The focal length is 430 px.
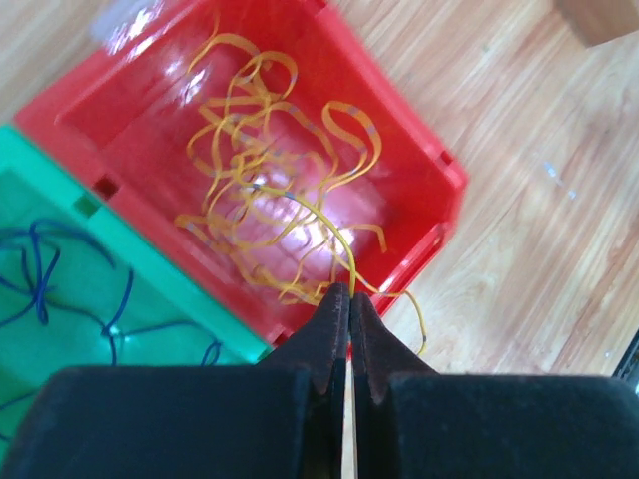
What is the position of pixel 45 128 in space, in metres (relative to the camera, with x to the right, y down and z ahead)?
(-0.091, -0.037, 0.151)

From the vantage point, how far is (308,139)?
0.254 metres

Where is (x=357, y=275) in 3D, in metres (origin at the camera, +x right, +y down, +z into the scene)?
(0.023, 0.021, 0.250)

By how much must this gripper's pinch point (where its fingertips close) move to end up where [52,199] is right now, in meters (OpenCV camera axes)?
(-0.101, -0.034, 0.004)

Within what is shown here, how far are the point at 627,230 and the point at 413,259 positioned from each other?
0.806 ft

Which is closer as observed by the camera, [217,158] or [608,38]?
[217,158]

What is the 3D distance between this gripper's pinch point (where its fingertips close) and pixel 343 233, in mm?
121

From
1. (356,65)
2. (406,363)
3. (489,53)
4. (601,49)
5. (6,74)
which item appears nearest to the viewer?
(406,363)

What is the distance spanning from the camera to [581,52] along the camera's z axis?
0.325 metres

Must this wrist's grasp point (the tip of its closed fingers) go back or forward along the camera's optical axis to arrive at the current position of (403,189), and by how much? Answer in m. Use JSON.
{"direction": "forward", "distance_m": 0.092}

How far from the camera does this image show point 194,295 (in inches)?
6.67

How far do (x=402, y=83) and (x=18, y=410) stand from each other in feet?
0.911

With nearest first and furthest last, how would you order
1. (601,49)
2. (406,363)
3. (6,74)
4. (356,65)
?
(406,363) < (356,65) < (6,74) < (601,49)

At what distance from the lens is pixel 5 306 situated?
21.4 cm

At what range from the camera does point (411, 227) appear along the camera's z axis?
0.252 m

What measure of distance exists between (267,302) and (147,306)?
0.062m

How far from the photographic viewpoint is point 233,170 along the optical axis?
0.242m

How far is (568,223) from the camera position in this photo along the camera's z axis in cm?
33.1

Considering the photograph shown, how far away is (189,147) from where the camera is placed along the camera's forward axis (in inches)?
9.25

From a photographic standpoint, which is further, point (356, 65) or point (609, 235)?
point (609, 235)

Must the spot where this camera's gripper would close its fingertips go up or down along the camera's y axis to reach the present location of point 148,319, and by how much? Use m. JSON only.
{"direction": "down", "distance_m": 0.023}

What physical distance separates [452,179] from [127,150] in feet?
0.537

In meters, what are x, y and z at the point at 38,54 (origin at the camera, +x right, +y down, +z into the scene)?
(-0.134, -0.089, 0.216)

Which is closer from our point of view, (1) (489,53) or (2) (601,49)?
(1) (489,53)

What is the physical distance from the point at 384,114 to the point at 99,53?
0.114 m

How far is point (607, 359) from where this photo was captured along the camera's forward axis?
0.357m

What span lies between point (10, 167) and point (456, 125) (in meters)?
0.250
